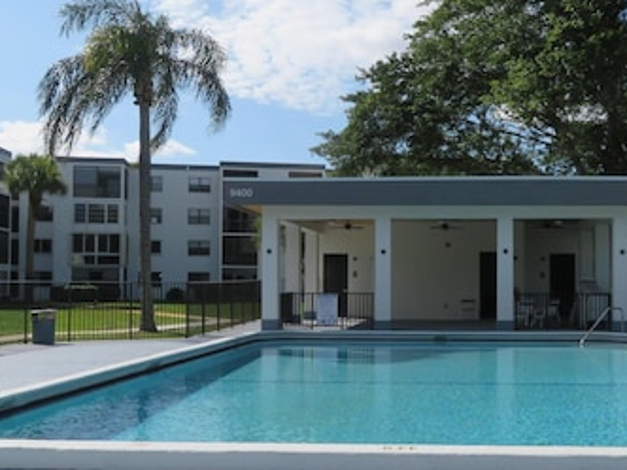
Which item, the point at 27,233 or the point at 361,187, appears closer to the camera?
the point at 361,187

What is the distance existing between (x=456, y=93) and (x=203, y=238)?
3390cm

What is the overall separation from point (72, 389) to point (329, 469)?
643cm

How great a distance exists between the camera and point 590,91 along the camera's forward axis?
81.6 feet

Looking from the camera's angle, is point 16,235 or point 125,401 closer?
point 125,401

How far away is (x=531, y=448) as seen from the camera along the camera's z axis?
573 centimetres

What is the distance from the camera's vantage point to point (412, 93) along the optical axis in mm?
30764

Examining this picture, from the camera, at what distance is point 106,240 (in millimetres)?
60005

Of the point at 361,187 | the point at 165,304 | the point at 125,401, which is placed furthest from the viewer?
the point at 165,304

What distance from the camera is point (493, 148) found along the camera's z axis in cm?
3059

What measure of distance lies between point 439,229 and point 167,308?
68.7 ft

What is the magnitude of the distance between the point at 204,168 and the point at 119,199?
21.2ft

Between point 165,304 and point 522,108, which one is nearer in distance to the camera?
point 522,108

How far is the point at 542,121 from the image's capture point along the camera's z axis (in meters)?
28.0

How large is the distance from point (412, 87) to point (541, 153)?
5.63 meters

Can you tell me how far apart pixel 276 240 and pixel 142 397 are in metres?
9.92

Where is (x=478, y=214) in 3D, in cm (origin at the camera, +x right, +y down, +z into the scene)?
(430, -54, 2032)

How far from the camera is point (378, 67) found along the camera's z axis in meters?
31.3

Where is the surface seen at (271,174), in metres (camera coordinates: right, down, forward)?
(-3.03, -4.42, 59.23)

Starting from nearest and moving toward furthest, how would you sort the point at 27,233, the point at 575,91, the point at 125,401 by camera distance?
the point at 125,401 < the point at 575,91 < the point at 27,233

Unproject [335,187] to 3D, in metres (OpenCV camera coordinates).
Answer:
(0.58, -1.22, 20.61)

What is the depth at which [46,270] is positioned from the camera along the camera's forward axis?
60883 millimetres

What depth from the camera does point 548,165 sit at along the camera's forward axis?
30107mm
